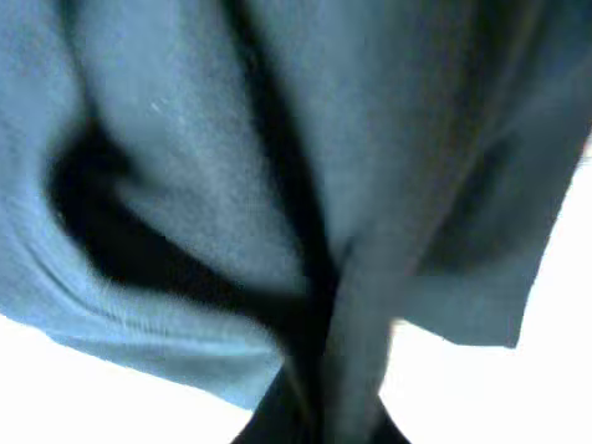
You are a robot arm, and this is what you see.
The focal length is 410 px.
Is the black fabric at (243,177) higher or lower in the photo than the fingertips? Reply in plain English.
The black fabric at (243,177) is higher in the photo.
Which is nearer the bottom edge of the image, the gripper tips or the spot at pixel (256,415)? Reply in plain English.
The spot at pixel (256,415) is nearer the bottom of the image than the gripper tips.
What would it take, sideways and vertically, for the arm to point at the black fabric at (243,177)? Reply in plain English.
Move 24 mm left and 31 mm up to align with the black fabric at (243,177).
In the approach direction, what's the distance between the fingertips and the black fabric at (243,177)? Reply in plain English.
48 mm ahead.
